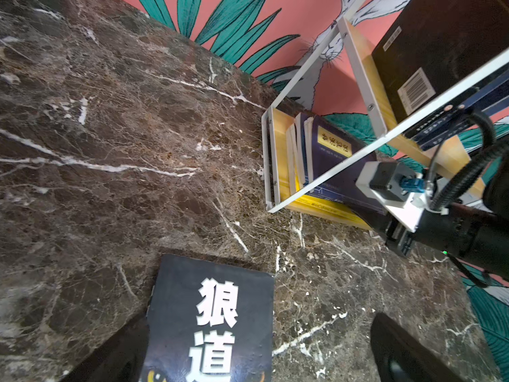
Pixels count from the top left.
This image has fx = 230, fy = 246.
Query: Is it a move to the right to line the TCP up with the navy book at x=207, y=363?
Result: No
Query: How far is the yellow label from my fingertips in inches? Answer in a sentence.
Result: From the fingertips, the distance to the yellow label comes to 14.3 in.
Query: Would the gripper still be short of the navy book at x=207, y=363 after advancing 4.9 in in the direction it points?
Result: No
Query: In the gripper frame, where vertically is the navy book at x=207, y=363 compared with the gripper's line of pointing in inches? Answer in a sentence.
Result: The up/down move of the end effector in its own frame that lines it up with the navy book at x=207, y=363 is 6.4 in down.
